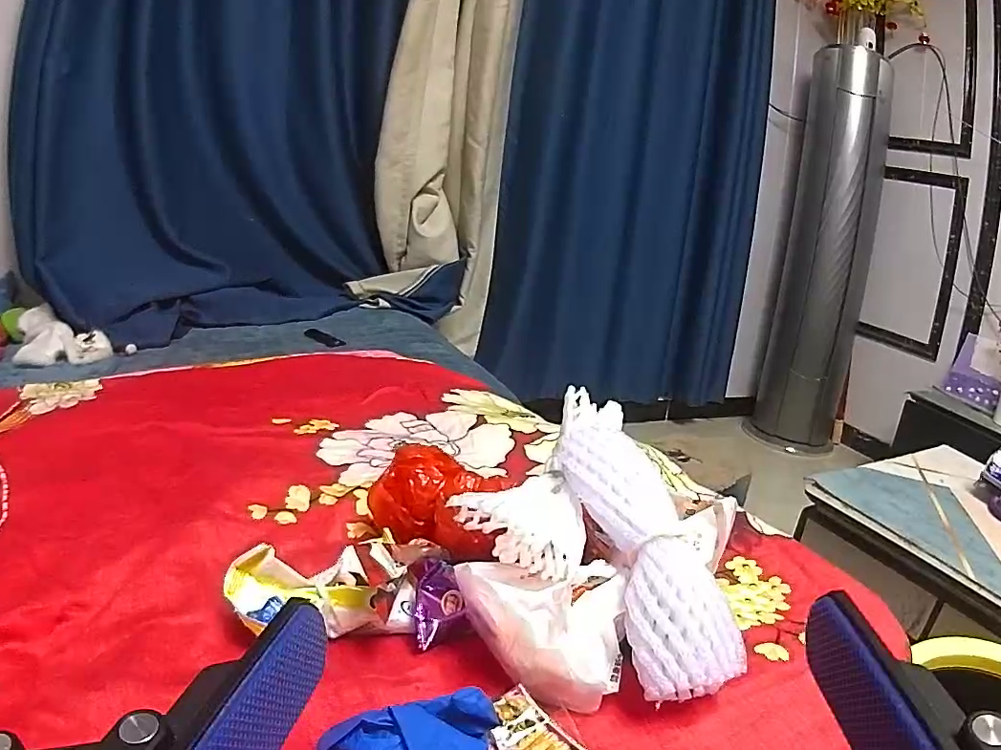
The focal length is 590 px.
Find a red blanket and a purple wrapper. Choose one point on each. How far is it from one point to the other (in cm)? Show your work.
Red blanket: at (83, 561), depth ≈ 27.0 cm
Purple wrapper: at (440, 612), depth ≈ 28.2 cm
Difference across the image ≈ 23.3 cm
Depth difference = 28.2 - 27.0 = 1.2 cm
Distance = sqrt(difference across the image^2 + depth difference^2) = sqrt(23.3^2 + 1.2^2) = 23.3 cm
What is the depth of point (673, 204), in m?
2.086
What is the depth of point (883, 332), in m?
2.304
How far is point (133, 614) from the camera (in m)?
0.240
